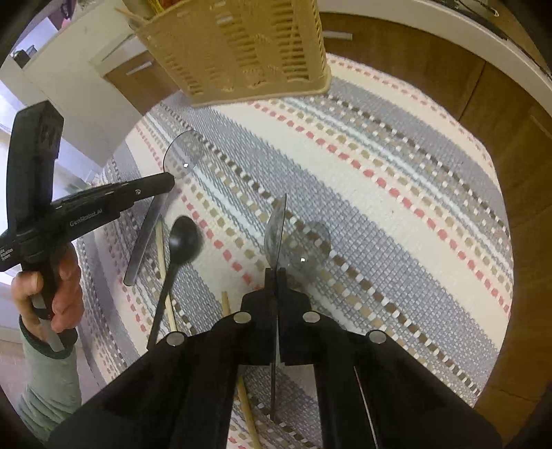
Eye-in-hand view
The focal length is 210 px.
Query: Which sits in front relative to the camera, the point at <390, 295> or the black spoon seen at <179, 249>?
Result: the point at <390, 295>
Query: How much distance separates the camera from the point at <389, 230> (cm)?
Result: 14.1 cm
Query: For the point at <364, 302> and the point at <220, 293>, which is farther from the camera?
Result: the point at <220, 293>
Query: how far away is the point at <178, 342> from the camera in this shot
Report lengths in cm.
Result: 6.4 cm
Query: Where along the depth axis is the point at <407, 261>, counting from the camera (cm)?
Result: 13.1 cm
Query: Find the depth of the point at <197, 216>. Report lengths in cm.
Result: 18.8 cm
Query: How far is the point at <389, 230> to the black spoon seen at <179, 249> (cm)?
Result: 16.8 cm
